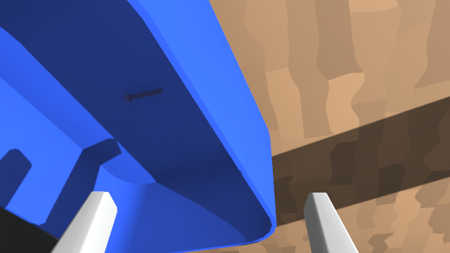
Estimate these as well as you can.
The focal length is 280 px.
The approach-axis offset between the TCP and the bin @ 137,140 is 4 inches.
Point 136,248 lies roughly 6 inches from the fingertips.
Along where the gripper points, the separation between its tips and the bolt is 4 inches.
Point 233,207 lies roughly 5 inches from the fingertips.
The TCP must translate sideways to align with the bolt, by 2 inches left.
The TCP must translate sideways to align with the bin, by 3 inches left.
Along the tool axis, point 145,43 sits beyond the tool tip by 4 inches.
